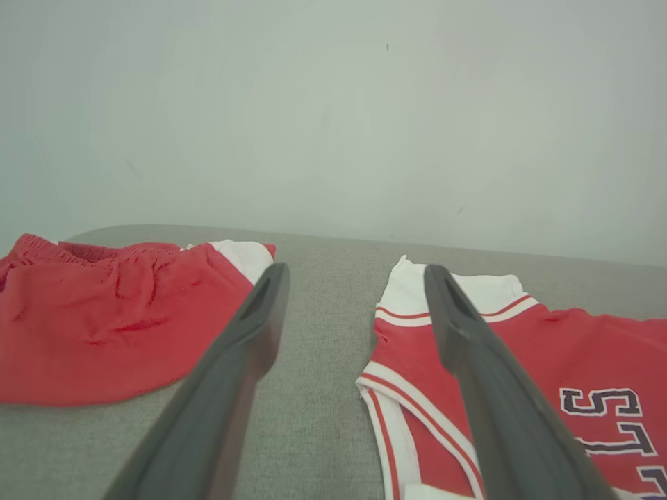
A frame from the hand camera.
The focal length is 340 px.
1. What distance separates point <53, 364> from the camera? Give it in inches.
~8.2 in.
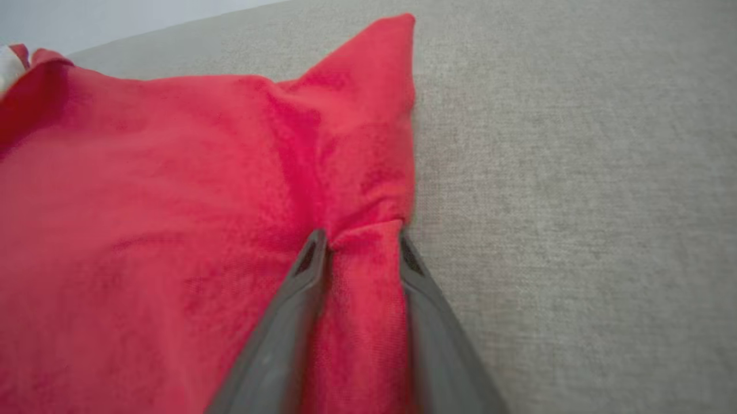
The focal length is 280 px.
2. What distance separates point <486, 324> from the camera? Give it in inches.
~3.3 in.
